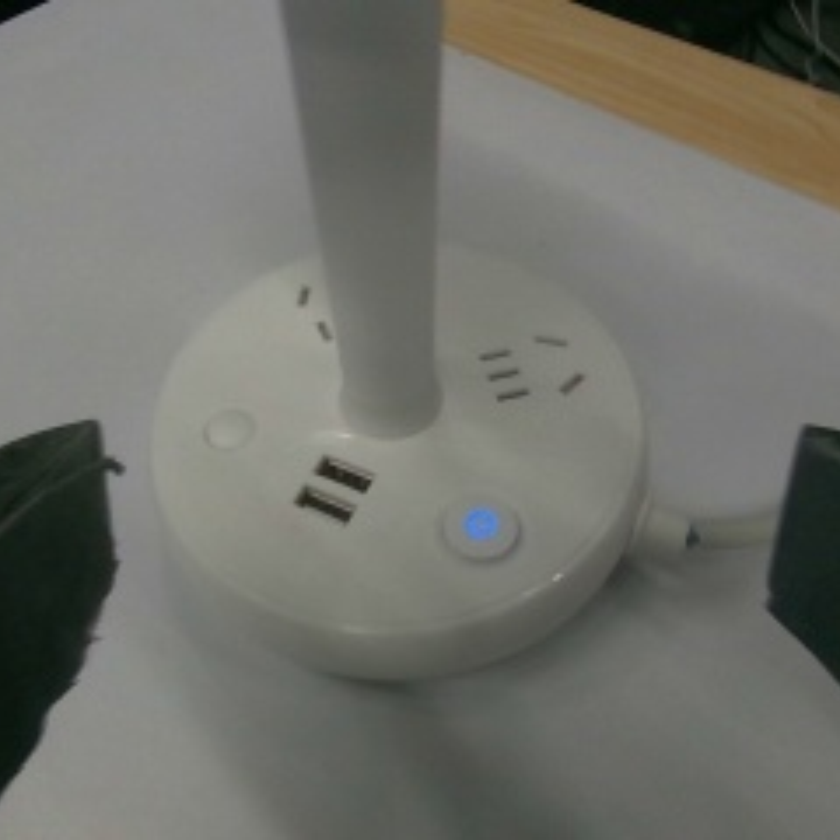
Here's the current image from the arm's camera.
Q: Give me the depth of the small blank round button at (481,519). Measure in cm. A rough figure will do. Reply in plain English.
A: The small blank round button at (481,519) sits 16 cm from the camera.
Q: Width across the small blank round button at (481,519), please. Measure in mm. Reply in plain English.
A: Edge to edge, the small blank round button at (481,519) spans 16 mm.
